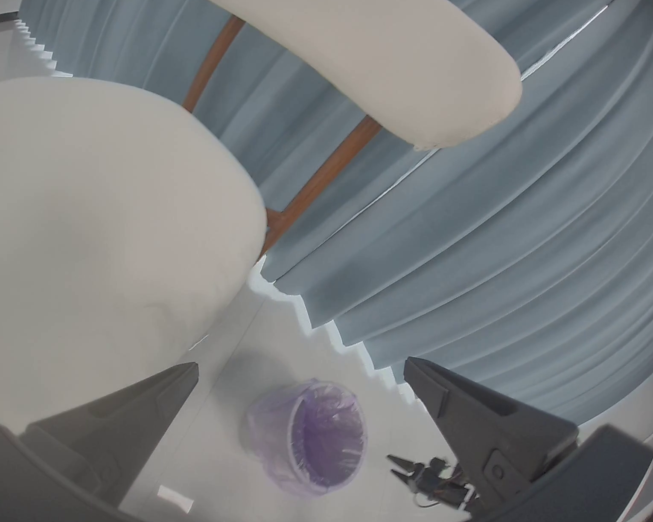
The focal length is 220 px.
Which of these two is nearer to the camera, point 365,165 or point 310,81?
point 310,81

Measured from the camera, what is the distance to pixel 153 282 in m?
0.13

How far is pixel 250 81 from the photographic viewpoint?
47.3 centimetres

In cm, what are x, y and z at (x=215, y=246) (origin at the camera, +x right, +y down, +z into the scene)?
(-10.2, -1.3, 18.8)

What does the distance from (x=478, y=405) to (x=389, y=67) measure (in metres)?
0.26

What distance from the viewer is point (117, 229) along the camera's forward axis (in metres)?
0.12

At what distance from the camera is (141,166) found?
16.2 centimetres

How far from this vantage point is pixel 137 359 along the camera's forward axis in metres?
0.10

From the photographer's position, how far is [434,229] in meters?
0.57

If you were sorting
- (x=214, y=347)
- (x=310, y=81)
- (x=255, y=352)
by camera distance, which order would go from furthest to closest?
(x=255, y=352)
(x=214, y=347)
(x=310, y=81)

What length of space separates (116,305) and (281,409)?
363 mm

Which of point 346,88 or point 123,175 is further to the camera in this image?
point 346,88

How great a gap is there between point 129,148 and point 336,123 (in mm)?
429

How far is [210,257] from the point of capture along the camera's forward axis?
177 millimetres

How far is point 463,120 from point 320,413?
1.901ft

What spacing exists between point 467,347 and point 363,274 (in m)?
0.58

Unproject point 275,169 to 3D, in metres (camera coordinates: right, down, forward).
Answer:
(-0.132, -0.240, 0.542)

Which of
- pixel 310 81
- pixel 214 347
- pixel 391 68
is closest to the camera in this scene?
pixel 391 68

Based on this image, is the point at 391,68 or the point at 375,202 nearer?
the point at 391,68

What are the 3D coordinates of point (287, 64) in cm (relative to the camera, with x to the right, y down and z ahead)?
(-7.5, -45.1, 39.2)

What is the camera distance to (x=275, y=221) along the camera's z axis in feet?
1.20

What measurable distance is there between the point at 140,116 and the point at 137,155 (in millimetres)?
93

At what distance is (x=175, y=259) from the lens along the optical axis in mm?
150
